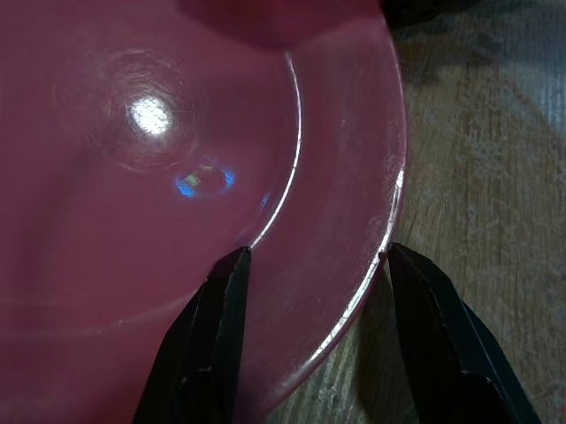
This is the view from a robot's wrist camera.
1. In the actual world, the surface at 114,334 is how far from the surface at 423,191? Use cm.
11.2 cm
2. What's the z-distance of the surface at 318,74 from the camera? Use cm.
12.3 cm
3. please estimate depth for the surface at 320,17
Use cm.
12.1 cm
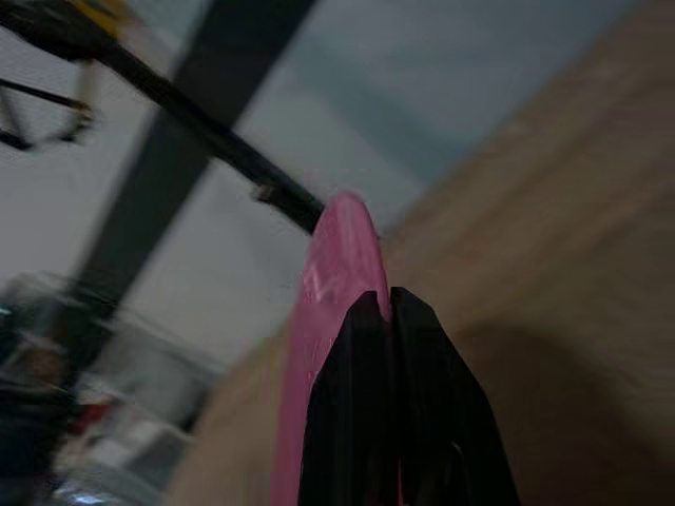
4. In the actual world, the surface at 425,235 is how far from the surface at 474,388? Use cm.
31.2 cm
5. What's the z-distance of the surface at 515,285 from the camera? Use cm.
24.9 cm
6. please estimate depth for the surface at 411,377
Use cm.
7.0 cm
